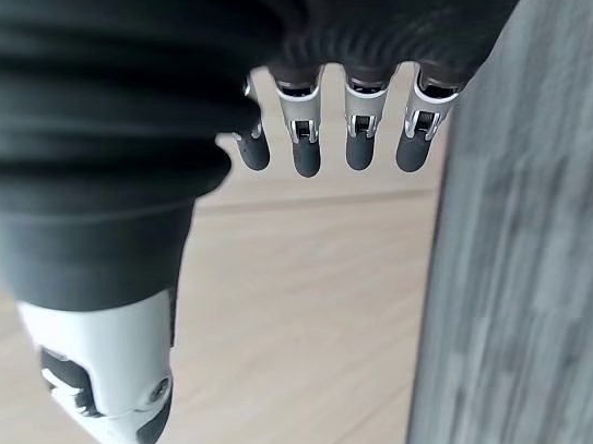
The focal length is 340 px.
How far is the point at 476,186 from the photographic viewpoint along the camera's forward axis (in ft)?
2.26

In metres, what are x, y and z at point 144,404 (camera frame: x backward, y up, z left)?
(-0.062, -0.034, 0.028)

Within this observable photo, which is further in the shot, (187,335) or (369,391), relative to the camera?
(369,391)

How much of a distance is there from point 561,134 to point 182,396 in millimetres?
697

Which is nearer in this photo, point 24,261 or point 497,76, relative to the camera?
point 24,261

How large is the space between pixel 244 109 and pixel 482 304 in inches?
30.21

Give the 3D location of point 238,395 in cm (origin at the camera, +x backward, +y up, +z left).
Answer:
(-47.8, -24.6, 8.3)

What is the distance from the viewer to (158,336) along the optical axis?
0.202ft

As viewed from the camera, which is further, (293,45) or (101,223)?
(293,45)

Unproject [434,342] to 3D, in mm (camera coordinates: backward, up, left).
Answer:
(-786, -275, -314)

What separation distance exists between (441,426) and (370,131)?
87.7cm

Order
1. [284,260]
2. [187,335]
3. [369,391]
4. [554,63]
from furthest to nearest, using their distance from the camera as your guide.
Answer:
[369,391] > [554,63] > [284,260] > [187,335]

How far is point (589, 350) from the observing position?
0.58m

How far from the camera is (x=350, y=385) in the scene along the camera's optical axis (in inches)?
25.19

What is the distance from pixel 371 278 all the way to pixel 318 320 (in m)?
0.14

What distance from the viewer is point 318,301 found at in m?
0.54

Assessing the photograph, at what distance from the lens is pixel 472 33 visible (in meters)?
0.08

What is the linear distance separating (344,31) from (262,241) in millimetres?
401

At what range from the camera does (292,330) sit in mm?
519

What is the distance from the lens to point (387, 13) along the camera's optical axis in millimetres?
67

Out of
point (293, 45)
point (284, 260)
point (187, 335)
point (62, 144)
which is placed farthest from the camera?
point (284, 260)

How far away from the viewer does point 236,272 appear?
44.7 cm

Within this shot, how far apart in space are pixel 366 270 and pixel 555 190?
0.34m
